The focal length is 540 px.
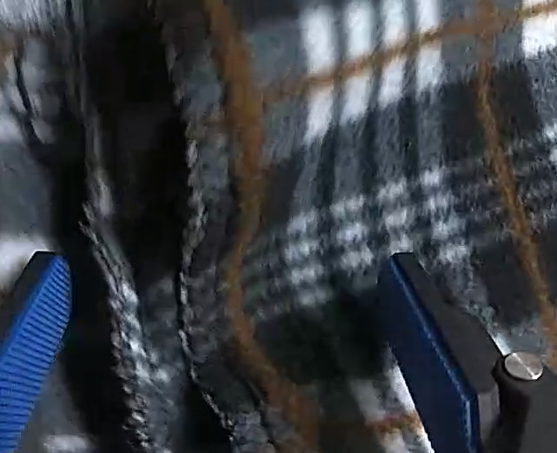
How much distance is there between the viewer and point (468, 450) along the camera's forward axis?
71mm

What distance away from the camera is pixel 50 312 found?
0.099 meters

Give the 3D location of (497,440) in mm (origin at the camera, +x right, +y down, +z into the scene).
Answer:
(33, 33, 71)

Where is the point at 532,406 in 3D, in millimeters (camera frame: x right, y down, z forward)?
(38, 28, 71)

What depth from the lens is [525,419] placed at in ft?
0.226

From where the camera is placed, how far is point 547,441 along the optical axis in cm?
6.4

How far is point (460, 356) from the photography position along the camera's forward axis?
0.084m

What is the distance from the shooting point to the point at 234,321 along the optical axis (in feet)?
0.367

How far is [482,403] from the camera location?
0.246 feet

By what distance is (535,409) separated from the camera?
7.0 cm

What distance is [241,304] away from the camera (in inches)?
4.38
